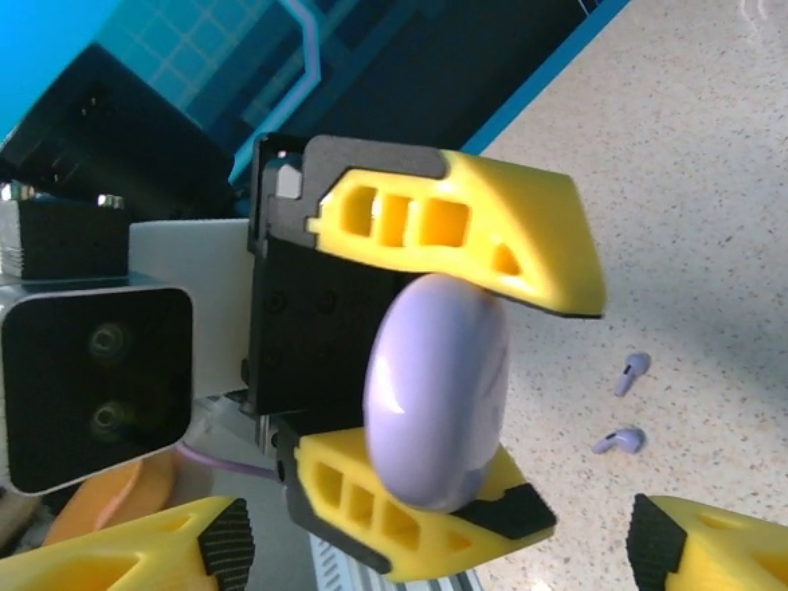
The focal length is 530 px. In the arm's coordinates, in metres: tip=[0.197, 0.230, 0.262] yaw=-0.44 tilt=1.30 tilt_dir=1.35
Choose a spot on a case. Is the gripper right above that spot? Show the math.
Case: at (436, 390)
Spot straight below the gripper: (439, 523)
Gap right in the image ≈ 0.012 m
Gap up in the image ≈ 0.014 m
Image right, in the arm's axes = (cos(yaw), sin(yaw)) = (cos(-0.44), sin(-0.44)) = (0.905, -0.426)
Image up, in the arm's axes = (-sin(yaw), cos(yaw)) = (0.426, 0.905)
Move = gap right · image right + gap up · image up = 0.012 · (0.905, -0.426) + 0.014 · (0.426, 0.905) = (0.017, 0.008) m
Target = tip + move = (0.197, 0.230) + (0.017, 0.008) = (0.214, 0.238) m
Length of the move = √(0.017² + 0.008²) = 0.019 m
Lined up (within 0.02 m)? 0.019 < 0.02, so yes
